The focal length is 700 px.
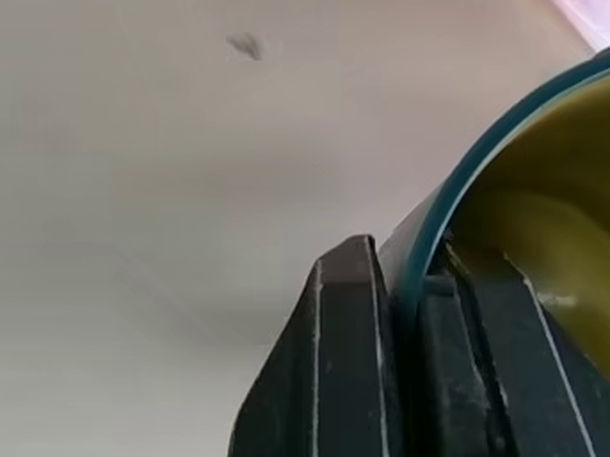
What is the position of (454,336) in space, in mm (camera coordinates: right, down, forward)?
(14, 10, 68)

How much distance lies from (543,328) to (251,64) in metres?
0.147

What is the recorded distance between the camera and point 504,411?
0.061 meters

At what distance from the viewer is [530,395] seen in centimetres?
6.2

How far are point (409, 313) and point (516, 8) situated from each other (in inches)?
7.19

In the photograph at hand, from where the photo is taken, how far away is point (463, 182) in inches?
3.03

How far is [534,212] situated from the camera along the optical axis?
139mm

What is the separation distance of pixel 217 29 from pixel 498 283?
15.0cm

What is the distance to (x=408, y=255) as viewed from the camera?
0.077 m

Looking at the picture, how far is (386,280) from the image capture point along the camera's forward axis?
80 mm

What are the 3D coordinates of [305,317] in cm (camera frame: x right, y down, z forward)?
(0.0, 0.9, 7.1)

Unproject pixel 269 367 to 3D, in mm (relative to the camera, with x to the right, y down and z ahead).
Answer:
(-3, 13, 69)

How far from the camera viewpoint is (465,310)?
7.1 cm

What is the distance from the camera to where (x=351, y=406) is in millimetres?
61

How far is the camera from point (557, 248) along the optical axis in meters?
0.139
